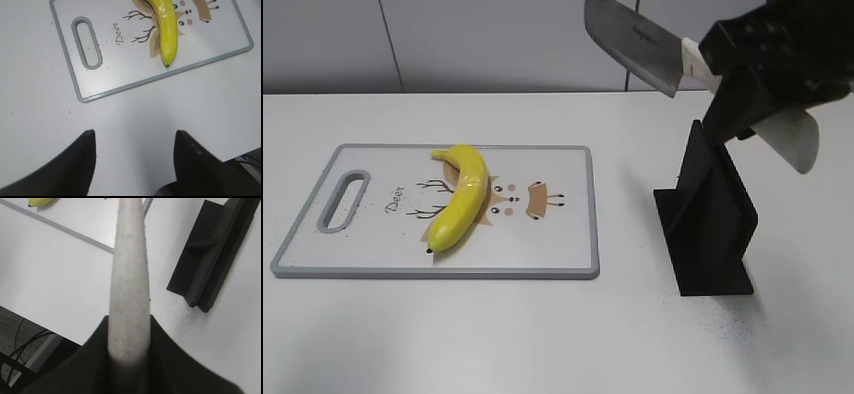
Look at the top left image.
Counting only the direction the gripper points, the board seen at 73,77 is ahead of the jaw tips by 27 centimetres.
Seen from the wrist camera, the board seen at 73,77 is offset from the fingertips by 11 centimetres to the left.
